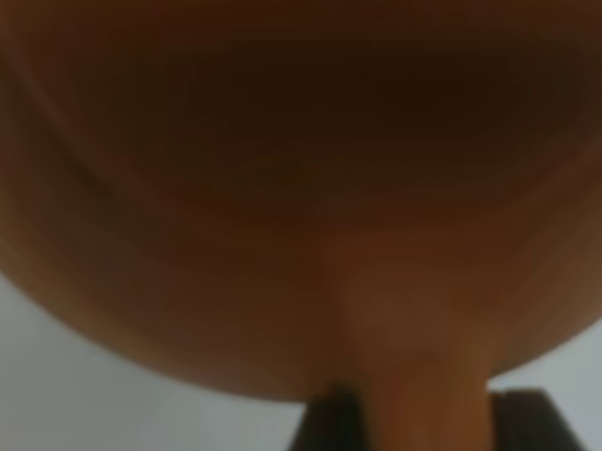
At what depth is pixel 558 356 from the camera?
0.366 meters

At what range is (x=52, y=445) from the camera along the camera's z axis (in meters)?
0.237

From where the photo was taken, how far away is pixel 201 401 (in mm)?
263

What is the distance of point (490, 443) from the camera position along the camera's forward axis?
10.4 centimetres
